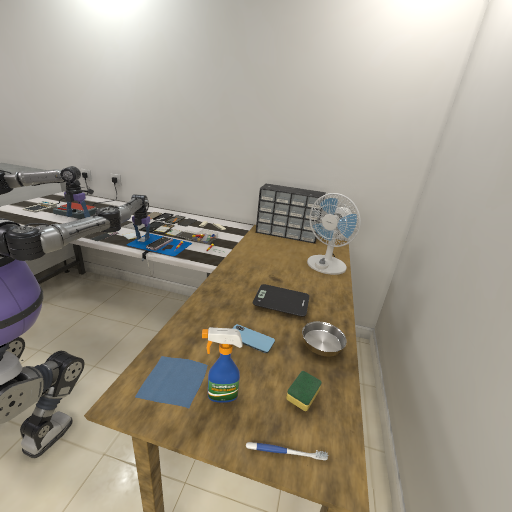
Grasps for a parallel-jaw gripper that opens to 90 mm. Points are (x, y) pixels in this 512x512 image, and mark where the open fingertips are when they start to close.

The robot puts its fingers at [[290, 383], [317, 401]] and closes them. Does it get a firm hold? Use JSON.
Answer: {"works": true}

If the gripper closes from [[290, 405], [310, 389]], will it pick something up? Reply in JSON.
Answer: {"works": false, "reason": "finger_hits_object"}

